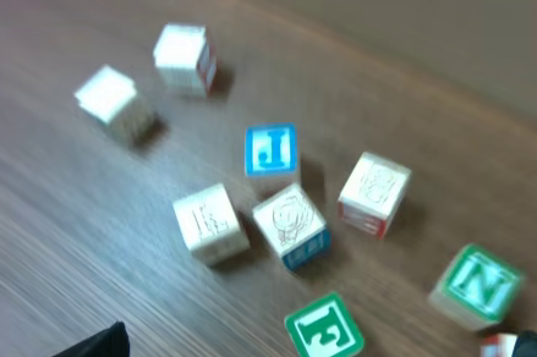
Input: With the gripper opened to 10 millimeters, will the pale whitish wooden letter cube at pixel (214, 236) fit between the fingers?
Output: Nope
